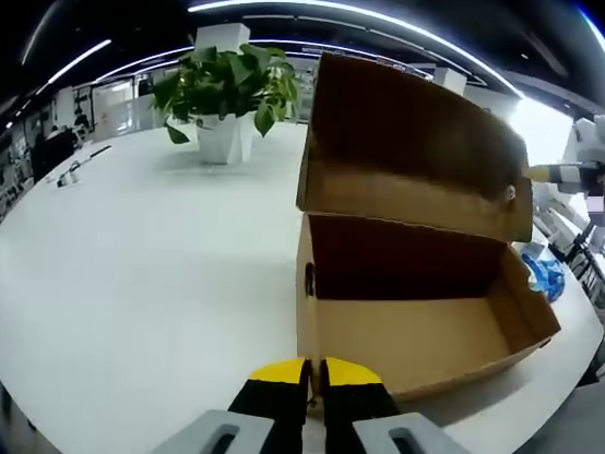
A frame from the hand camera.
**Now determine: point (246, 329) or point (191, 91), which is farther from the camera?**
Point (191, 91)

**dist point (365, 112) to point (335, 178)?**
7.0cm

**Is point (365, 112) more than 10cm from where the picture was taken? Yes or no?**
Yes

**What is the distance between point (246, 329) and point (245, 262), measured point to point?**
9.3cm

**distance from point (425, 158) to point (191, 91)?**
41.7cm

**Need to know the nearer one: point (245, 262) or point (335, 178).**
Point (335, 178)

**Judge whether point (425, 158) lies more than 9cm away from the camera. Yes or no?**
Yes

